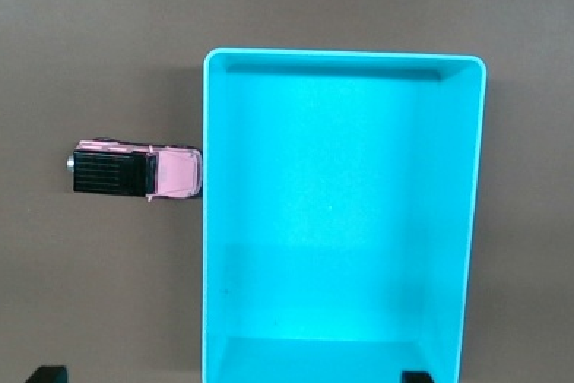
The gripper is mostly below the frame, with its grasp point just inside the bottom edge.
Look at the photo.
Looking through the gripper camera, what's the vertical distance between the gripper's aim line and the pink jeep toy seen at (138, 171) in cm? Count down as positive.
=> -1.8
Depth of the pink jeep toy seen at (138, 171) from the viewer in cm?
=> 55.1
What lateral offset do the fingertips have to make up to be aligned with the pink jeep toy seen at (138, 171) in cm? Use signs: + is right.
=> -12.0
